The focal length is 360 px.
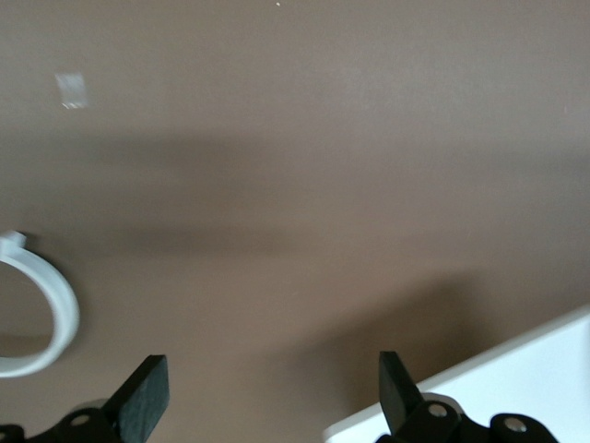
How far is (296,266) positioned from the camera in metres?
0.422

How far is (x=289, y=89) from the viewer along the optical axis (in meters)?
0.362

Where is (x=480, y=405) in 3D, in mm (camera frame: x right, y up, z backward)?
(166, -163, -321)

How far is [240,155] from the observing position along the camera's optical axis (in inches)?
14.90

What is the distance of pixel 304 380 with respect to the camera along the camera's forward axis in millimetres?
475

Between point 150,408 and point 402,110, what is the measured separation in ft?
1.148

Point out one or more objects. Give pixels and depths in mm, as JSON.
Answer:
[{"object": "drawer", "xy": [516, 378], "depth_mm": 314}]

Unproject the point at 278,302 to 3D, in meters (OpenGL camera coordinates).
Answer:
(-0.023, -0.093, -0.435)

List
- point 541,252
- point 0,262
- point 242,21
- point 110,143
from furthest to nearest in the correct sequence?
point 541,252 > point 0,262 > point 110,143 > point 242,21

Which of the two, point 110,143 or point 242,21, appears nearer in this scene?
point 242,21

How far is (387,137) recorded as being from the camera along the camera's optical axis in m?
0.383

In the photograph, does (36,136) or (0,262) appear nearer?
(36,136)

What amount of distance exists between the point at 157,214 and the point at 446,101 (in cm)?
33.5

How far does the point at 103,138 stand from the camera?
0.364 metres

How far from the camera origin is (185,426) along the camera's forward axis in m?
0.485

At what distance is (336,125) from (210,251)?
0.646ft

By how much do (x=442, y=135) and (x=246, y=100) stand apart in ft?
0.699

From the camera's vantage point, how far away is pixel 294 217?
0.404 meters
